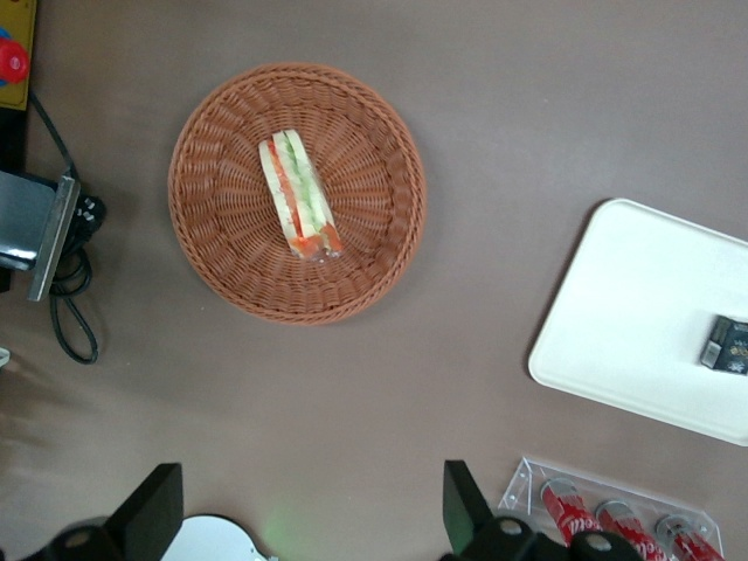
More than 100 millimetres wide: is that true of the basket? yes
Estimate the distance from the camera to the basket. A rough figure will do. approximately 535 millimetres
